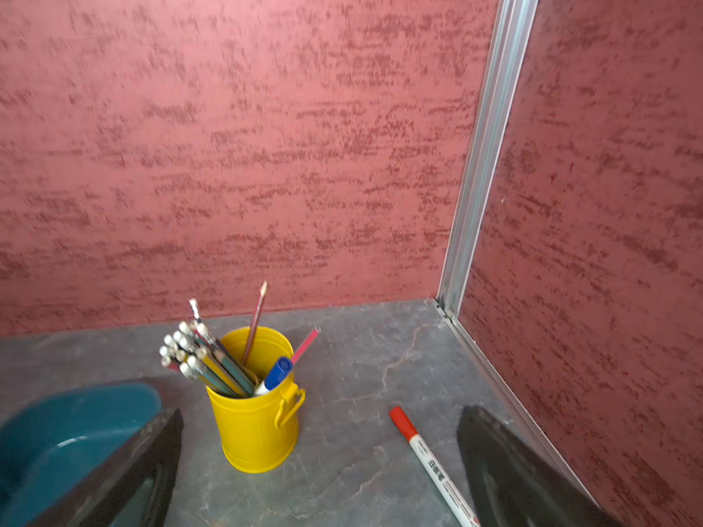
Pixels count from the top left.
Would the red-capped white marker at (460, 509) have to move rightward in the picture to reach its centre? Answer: no
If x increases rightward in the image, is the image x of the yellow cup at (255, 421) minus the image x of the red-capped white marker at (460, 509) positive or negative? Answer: negative
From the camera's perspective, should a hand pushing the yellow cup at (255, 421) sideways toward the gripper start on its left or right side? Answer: left
